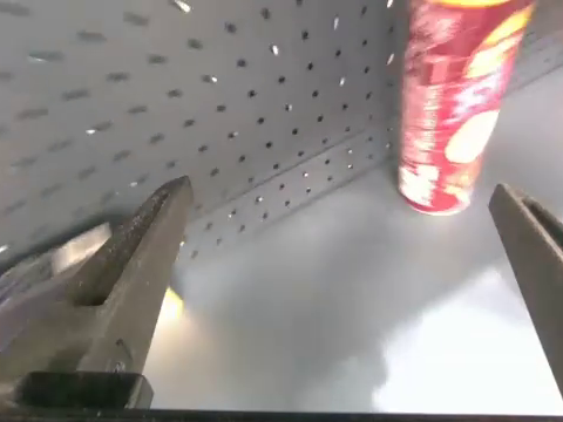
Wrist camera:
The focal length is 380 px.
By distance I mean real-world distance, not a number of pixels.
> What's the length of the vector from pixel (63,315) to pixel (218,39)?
200 millimeters
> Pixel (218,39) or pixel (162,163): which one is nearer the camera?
Pixel (218,39)
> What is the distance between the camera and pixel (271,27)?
246 millimeters
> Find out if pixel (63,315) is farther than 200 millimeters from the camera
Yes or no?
No
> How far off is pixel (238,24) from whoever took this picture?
235 millimeters
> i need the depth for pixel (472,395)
255 millimeters
